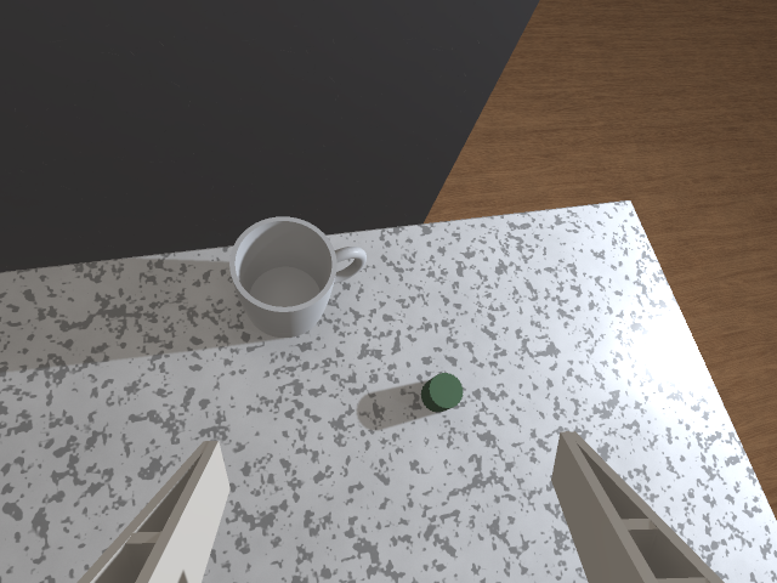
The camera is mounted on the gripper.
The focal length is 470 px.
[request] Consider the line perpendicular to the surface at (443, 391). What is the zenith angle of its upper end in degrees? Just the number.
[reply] 0
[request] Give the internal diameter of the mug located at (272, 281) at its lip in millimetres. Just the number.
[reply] 71
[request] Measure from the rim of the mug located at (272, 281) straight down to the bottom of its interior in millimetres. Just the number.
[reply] 78
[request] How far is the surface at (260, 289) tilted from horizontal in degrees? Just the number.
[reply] 1
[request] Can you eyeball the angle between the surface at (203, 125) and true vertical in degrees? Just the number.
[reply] 0
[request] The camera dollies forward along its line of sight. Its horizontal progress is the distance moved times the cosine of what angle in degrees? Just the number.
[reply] 66
